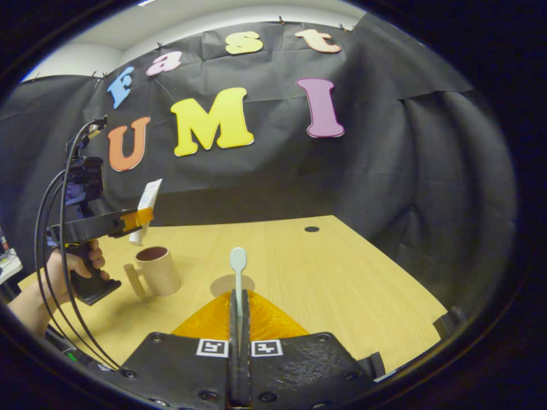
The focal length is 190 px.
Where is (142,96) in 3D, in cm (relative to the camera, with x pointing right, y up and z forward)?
(-75.5, 78.2, 69.9)

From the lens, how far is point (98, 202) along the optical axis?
0.770 m

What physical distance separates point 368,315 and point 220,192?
688 mm

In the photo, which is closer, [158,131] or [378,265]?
[378,265]

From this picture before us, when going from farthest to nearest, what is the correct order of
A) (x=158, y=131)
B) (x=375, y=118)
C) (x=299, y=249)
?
1. (x=158, y=131)
2. (x=375, y=118)
3. (x=299, y=249)

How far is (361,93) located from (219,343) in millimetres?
933

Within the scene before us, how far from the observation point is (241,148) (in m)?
0.697

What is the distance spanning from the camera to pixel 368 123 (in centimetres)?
61.3

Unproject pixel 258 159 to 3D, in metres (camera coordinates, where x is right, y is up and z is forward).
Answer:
(-0.056, 0.206, 0.701)

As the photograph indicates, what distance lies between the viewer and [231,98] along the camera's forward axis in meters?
0.673

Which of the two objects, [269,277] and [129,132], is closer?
[269,277]

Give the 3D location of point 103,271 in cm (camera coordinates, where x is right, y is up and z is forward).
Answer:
(-24.5, -11.4, 16.2)

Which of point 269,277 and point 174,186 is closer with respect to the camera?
point 269,277

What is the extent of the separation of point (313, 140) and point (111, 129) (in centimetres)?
122.5

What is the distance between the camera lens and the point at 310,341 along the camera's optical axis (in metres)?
0.062

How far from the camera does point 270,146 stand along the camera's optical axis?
68.8 centimetres

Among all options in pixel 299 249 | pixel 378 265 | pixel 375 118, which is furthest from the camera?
pixel 375 118

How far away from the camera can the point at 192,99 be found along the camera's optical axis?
68.5 centimetres

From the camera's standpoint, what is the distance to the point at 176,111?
696 millimetres

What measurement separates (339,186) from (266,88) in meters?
0.576

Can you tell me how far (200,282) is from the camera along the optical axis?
0.334m

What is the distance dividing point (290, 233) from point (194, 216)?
42.6 cm

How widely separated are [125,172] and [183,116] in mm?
484
